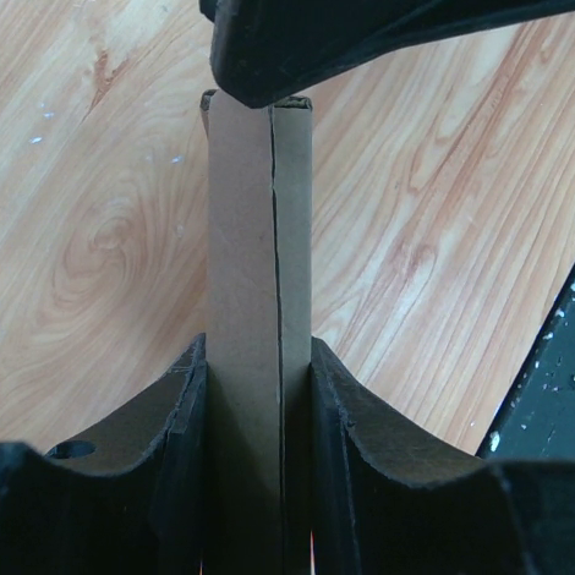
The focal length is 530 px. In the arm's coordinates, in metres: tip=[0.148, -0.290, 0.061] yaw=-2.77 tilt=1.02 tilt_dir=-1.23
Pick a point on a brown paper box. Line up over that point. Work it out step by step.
Brown paper box: pixel (261, 140)
Where the gripper would land: (260, 348)
Offset right in the image ≈ -0.003 m
Offset up in the image ≈ 0.045 m
Image right, in the arm's axes = (cos(yaw), sin(yaw)) = (cos(-2.77), sin(-2.77)) = (-0.932, -0.363)
Image up, in the arm's axes = (-sin(yaw), cos(yaw)) = (0.363, -0.932)
Move = offset right * image right + offset up * image up = -0.003 * (-0.932, -0.363) + 0.045 * (0.363, -0.932) = (0.019, -0.041) m
New position = tip + move = (0.148, -0.290) + (0.019, -0.041) = (0.167, -0.331) m
Length of the move = sqrt(0.019^2 + (-0.041)^2) = 0.045 m
Lined up before moving (within 0.02 m)? 0.045 >= 0.02, so no
